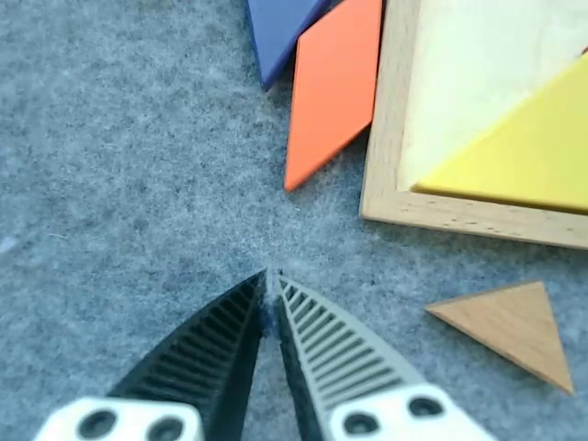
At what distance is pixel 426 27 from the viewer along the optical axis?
0.130m

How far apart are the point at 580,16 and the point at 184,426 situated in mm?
157

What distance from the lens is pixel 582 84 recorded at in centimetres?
11.9

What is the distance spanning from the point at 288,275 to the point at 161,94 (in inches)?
2.84

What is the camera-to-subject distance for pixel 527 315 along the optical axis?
11.7cm

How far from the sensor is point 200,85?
13.6 centimetres

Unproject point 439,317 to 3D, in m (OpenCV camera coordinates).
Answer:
(0.044, 0.029, 0.127)

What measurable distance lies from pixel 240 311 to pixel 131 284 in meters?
0.045

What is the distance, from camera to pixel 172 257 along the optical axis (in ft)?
0.436

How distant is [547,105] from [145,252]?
128 millimetres

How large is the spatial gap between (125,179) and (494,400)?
13.3 cm

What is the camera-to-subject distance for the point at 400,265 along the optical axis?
0.422 ft

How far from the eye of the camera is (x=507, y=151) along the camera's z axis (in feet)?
0.391

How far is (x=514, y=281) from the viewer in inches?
4.98

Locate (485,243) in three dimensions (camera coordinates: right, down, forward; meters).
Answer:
(0.058, 0.007, 0.128)

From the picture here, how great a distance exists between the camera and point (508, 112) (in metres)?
0.128

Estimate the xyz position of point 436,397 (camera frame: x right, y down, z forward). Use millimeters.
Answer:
(25, 31, 74)

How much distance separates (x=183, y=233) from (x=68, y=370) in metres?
0.056
